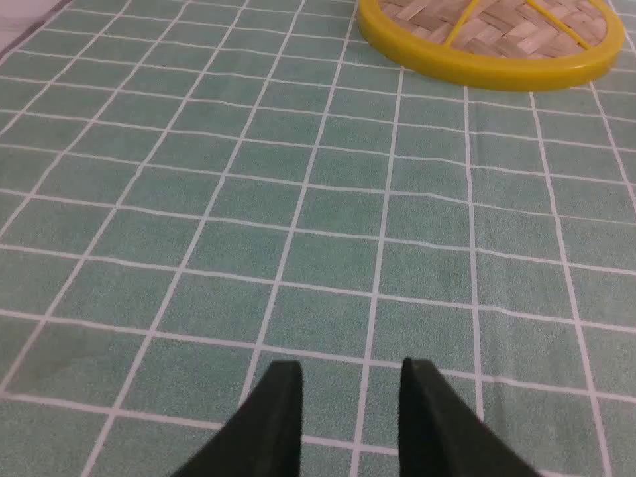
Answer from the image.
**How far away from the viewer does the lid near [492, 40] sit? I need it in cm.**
44.6 cm

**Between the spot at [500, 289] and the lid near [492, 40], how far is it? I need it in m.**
0.236 m

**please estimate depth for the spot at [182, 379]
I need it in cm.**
24.6 cm

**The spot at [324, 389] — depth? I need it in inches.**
9.6 in

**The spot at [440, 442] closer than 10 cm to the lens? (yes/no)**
Yes

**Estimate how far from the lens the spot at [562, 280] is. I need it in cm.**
29.6 cm

